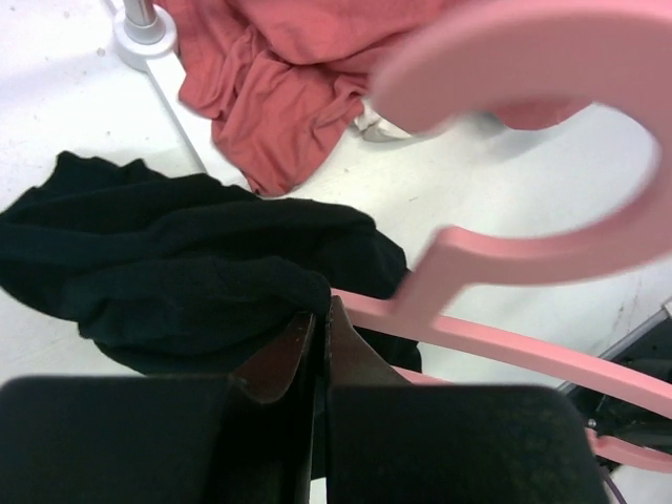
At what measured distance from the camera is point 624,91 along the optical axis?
0.066 metres

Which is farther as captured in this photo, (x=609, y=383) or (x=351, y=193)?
(x=351, y=193)

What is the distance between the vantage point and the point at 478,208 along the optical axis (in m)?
0.487

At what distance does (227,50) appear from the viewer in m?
0.403

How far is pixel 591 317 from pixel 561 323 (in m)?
0.048

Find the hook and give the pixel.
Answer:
(525, 242)

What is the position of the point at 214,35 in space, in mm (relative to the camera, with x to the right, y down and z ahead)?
(-127, -219, 403)

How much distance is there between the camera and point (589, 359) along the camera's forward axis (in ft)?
0.545

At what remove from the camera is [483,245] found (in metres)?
0.113

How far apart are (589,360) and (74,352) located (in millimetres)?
393

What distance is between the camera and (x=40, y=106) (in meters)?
0.379

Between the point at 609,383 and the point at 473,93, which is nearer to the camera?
the point at 473,93

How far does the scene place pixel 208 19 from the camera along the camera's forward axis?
39.9cm

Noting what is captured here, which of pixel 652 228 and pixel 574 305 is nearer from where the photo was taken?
pixel 652 228

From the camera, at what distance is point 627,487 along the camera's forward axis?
0.484m

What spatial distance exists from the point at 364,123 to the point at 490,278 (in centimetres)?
35.5

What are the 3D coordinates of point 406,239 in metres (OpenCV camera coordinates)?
(0.072, -0.017, 0.458)

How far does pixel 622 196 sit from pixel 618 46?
1.946 feet
